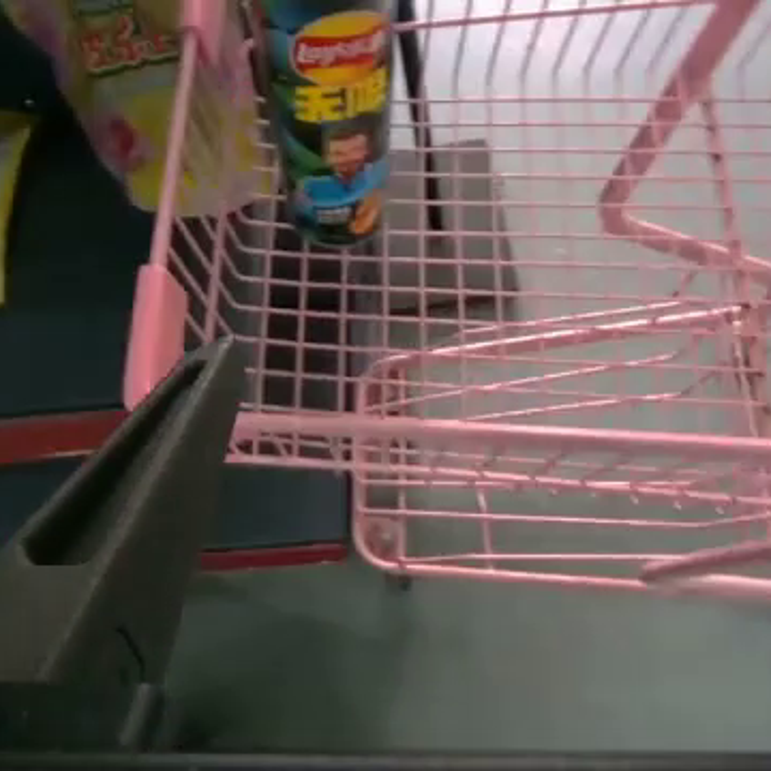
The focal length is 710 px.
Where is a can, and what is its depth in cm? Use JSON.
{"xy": [322, 35], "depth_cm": 30.1}
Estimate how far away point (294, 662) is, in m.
0.945
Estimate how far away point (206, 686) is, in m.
0.938
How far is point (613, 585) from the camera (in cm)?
83.8
